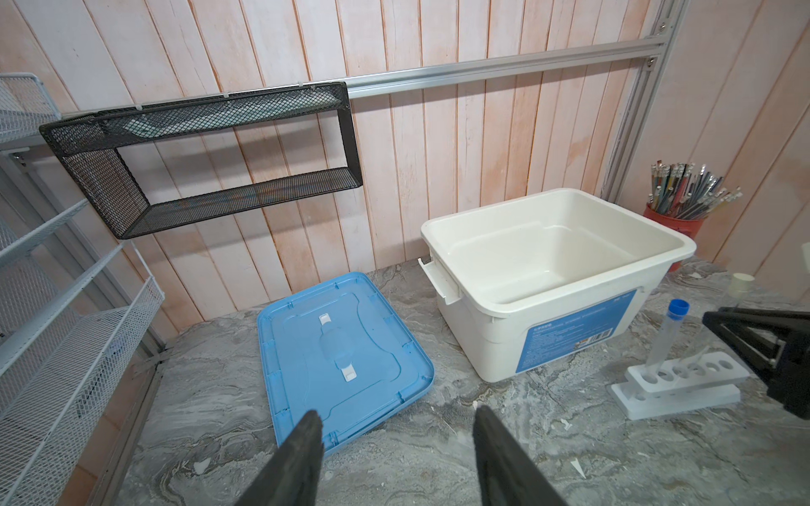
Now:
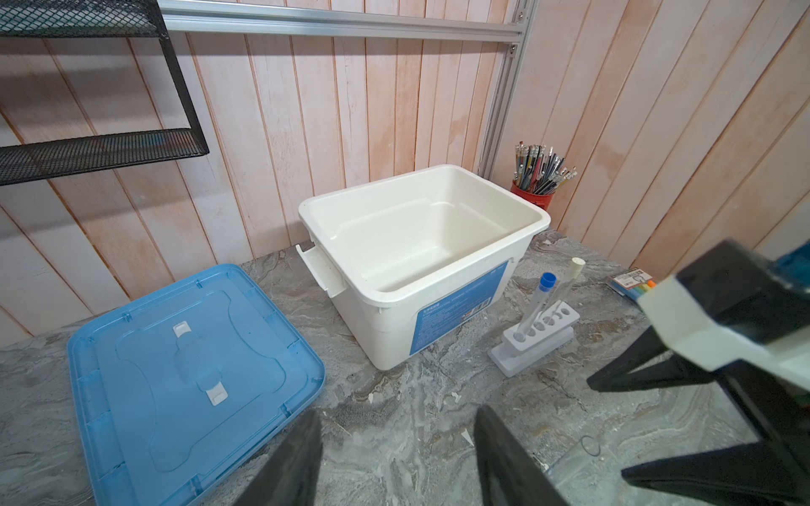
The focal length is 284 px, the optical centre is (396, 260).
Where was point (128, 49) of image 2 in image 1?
[315, 115]
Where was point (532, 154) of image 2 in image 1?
[674, 174]
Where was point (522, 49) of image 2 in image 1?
[664, 60]
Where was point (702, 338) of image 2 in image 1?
out of view
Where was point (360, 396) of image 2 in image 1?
[464, 401]
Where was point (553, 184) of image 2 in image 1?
[705, 207]
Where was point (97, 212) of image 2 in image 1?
[282, 227]
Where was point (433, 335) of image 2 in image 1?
[543, 357]
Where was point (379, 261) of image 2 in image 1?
[487, 280]
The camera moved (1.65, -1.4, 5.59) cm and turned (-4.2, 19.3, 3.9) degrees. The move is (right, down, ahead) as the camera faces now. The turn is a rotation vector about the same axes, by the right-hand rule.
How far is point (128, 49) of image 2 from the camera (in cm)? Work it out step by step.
In image 1: (315, 115)
Lens distortion: small, but non-square pixels can throw off triangulation
Depth ≈ 35.8 cm
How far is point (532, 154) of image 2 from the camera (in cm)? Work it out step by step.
In image 1: (674, 174)
Lens distortion: small
With the camera's turn undone = (674, 174) rotated by (4.2, -19.3, -3.9) degrees = (528, 159)
Shift in y = 159 - 154 = 5 px, too small to triangulate
Depth ≈ 61.9 cm
